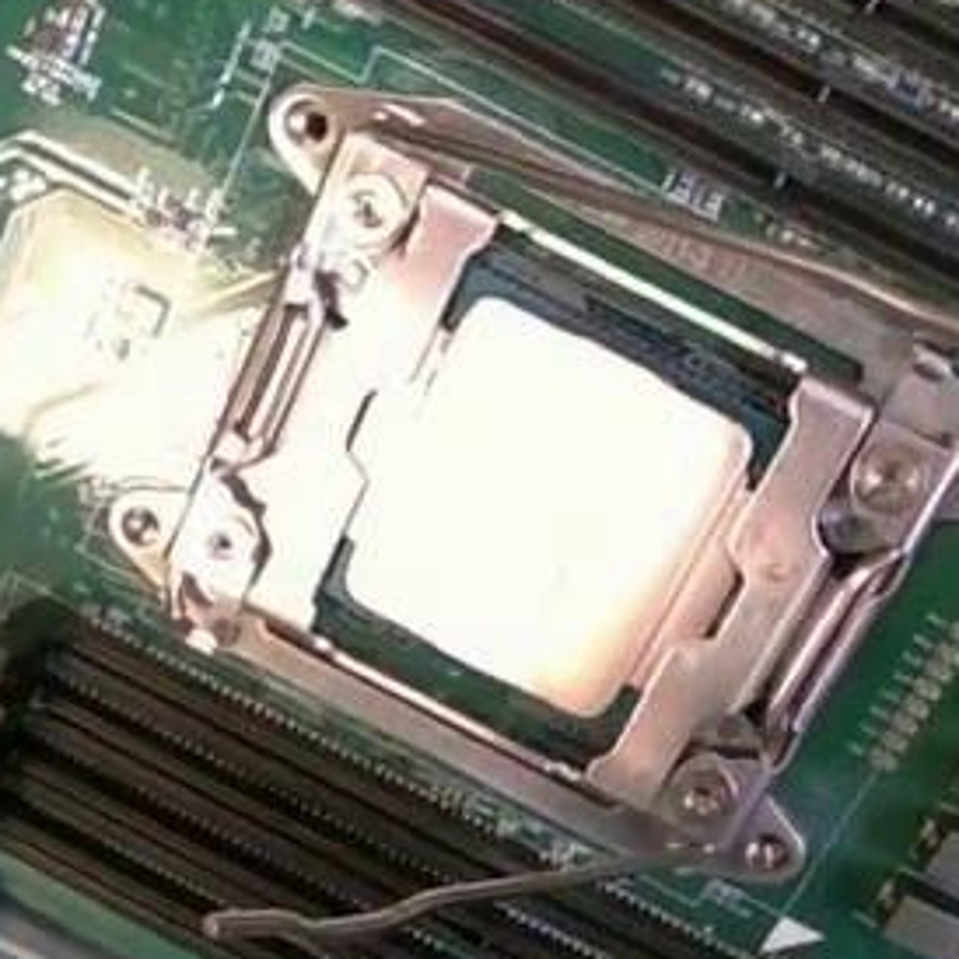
Q1. If a printed copy of the photo were rotated by 180 degrees once, where would the metal load plate @ (x=775, y=586) be, left or right?
A: right
B: left
A1. B

Q2. Which direction, left or right, would a camera pan that heads toward the motherboard @ (x=75, y=341)?
A: right
B: left
A2. B

Q3. Which side should I shove the motherboard @ (x=75, y=341) from, left or right, so it slides out of the frame across the closer side edge?
A: left
B: right
A3. B

